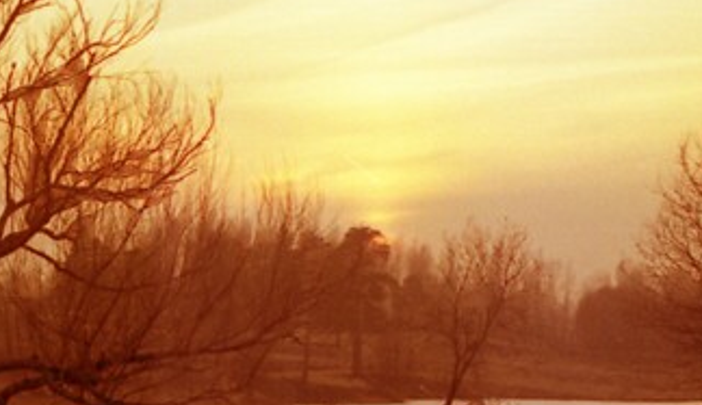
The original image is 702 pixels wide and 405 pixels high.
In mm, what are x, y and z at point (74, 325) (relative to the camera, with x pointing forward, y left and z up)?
(16337, 3026, -1350)

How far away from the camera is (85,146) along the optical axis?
1646 centimetres

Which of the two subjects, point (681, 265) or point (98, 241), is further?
point (681, 265)

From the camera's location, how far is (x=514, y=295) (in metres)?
37.9

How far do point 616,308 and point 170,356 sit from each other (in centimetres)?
6074

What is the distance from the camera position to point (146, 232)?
18836mm

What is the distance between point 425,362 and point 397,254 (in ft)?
52.1

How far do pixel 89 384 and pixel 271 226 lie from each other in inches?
245

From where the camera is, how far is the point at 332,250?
19.6 meters

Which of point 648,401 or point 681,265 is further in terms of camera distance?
point 648,401

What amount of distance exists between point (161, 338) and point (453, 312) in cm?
1919

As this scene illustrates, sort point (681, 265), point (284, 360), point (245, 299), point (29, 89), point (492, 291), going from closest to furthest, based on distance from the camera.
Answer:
point (29, 89)
point (245, 299)
point (681, 265)
point (492, 291)
point (284, 360)

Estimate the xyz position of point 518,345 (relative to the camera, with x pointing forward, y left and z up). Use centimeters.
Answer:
(7911, -911, -774)

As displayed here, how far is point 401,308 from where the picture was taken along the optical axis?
58.8m

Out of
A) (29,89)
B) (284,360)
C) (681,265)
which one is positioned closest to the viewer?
(29,89)

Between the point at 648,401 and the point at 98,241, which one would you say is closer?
the point at 98,241

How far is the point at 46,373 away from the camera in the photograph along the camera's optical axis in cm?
1593

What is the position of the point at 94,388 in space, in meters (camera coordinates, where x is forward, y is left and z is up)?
(16.14, 2.77, -2.01)

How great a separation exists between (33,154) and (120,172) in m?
1.03

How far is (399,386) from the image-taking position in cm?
6808

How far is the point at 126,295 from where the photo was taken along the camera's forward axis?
16.9 metres

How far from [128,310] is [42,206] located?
6.13 ft

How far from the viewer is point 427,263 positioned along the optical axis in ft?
200
